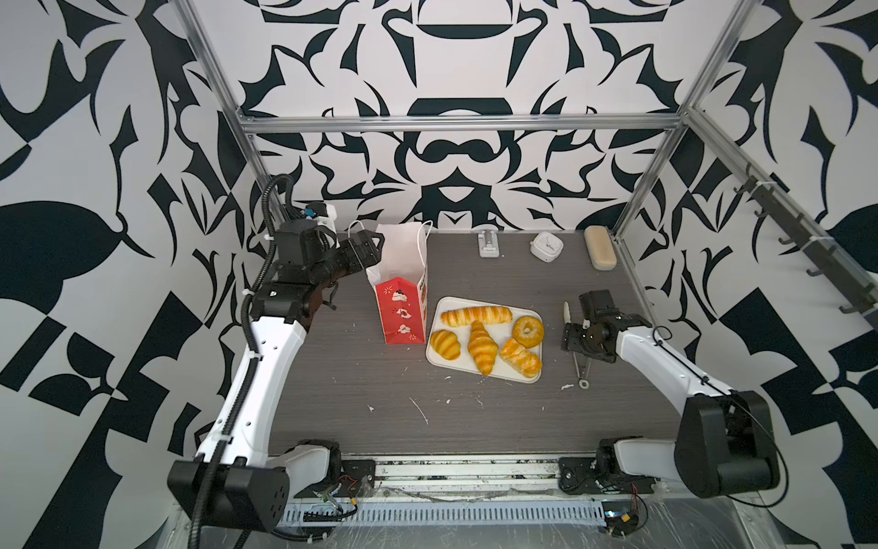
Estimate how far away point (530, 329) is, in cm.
96.8
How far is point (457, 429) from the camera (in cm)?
82.1
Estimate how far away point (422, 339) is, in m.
0.946
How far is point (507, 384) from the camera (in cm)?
88.9
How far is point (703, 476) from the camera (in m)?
0.427
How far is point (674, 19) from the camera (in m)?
0.776
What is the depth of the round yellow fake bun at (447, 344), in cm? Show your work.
Endpoints: (435, 332), (459, 356)
Real size ≈ 9.0 cm
Size in the image = √((459 - 435)² + (356 - 332)²) = 34 px
Focal length ≈ 350 px
Distance from the camera = focal length · real size / size in the image = 350 · 9.0 / 34 = 92.6 cm
